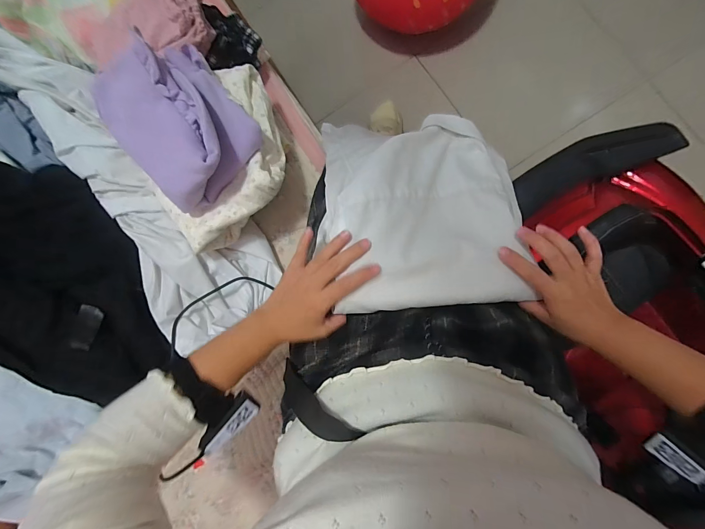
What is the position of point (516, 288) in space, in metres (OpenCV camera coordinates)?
(0.195, 0.029, 0.375)

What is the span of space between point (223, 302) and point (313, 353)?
21.7cm

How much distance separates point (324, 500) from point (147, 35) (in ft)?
1.957

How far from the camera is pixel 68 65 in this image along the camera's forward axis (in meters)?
0.551

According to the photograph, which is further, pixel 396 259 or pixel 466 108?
pixel 466 108

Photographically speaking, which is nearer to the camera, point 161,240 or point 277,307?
point 277,307

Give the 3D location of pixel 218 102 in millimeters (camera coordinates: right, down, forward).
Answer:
(-174, -210, 408)

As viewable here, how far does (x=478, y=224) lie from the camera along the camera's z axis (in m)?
0.392

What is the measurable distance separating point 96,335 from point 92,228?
168 millimetres

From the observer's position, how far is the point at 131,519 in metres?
0.230

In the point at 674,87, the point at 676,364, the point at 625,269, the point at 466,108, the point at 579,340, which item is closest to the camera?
the point at 676,364

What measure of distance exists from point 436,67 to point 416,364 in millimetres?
1512

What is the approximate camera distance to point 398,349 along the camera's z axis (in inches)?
14.87

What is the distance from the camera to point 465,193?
0.409 m

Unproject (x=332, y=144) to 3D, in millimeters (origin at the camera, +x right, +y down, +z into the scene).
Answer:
(-34, -211, 552)

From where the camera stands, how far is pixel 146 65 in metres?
0.358

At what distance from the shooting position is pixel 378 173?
38.3 cm

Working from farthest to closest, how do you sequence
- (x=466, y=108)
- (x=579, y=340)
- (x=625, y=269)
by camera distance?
(x=466, y=108)
(x=625, y=269)
(x=579, y=340)

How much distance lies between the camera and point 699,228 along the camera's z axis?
0.605 meters

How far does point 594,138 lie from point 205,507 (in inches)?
39.20

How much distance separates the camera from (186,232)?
472 mm

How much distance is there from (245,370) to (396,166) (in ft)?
0.979

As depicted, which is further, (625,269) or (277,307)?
(625,269)
